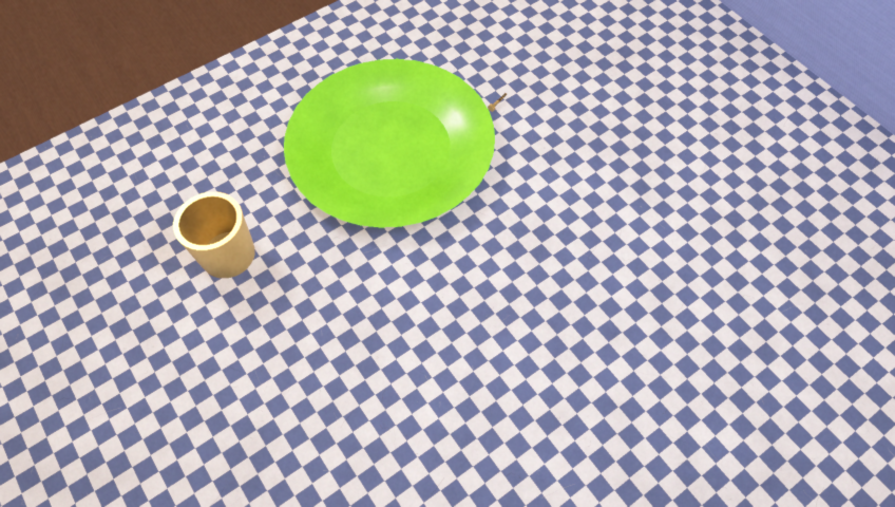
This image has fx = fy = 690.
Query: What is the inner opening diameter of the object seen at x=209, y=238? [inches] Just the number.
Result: 2
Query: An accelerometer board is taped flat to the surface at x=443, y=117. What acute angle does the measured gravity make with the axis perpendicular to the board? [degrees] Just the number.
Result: 16
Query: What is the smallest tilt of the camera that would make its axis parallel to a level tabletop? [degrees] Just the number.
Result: 61
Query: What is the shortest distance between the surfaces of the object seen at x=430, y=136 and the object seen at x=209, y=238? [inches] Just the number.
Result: 3
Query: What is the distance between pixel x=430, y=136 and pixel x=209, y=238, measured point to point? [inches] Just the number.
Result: 11
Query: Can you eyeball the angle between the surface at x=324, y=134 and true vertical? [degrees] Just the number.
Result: 72
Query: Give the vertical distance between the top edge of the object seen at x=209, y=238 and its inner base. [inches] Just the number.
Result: 3
